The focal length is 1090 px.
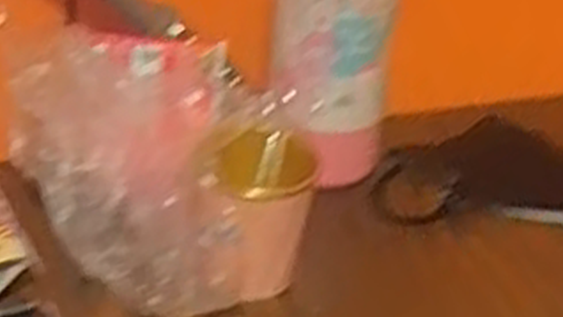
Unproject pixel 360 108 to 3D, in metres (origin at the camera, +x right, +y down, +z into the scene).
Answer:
(0.046, -0.030, 0.656)

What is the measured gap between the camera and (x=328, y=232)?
65.0 cm

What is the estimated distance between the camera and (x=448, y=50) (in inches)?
31.50

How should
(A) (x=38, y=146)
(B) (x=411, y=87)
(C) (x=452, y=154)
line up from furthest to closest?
(B) (x=411, y=87) > (C) (x=452, y=154) > (A) (x=38, y=146)

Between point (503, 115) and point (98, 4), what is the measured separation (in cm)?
29.7

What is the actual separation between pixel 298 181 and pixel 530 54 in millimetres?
318

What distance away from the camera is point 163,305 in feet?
1.839

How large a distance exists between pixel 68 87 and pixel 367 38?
6.73 inches

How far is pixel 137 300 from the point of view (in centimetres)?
57.1

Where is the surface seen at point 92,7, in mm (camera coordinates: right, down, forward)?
(-107, -86, 610)

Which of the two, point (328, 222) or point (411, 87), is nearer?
point (328, 222)

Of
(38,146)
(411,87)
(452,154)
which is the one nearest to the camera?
(38,146)

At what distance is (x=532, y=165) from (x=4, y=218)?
1.078 feet

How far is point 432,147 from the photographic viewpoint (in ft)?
2.351

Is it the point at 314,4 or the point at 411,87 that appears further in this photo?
the point at 411,87

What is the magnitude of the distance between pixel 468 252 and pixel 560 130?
0.548 ft

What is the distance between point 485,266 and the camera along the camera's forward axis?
0.631 meters

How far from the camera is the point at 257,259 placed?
1.886 ft

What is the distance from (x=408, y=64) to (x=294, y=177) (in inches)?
9.70

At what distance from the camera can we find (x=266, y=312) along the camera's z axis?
583 mm

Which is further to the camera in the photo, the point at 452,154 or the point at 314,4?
the point at 452,154

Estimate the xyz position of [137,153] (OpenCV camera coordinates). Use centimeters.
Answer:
(-7.9, -0.3, 59.0)

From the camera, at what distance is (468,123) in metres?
0.752
